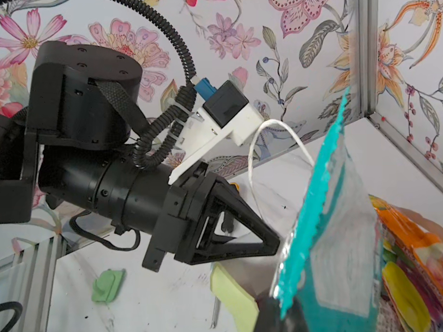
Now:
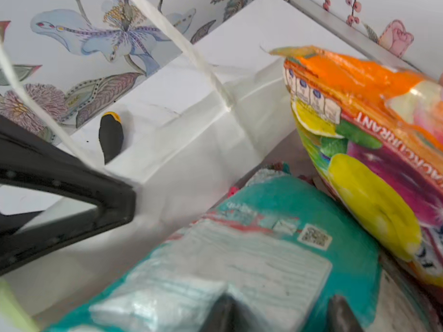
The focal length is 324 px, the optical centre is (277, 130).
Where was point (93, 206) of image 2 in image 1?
[261, 241]
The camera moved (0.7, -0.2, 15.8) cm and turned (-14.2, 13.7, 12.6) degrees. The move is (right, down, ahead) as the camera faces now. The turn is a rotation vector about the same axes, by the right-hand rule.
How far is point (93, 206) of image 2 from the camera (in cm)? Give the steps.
Same point in image 1: (261, 241)
Lens distortion: small, but non-square pixels can throw off triangulation
Depth by eye: about 14.6 cm
